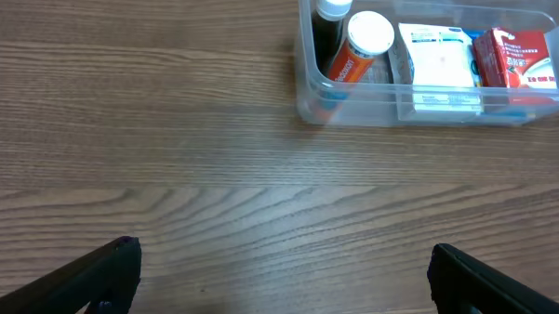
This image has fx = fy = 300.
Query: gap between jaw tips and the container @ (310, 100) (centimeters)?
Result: 20.2 cm
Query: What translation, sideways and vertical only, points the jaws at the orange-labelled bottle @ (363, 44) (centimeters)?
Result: right: 5.5 cm; up: 4.5 cm
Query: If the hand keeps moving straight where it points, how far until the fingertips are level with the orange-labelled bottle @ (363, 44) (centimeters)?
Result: 14.8 cm
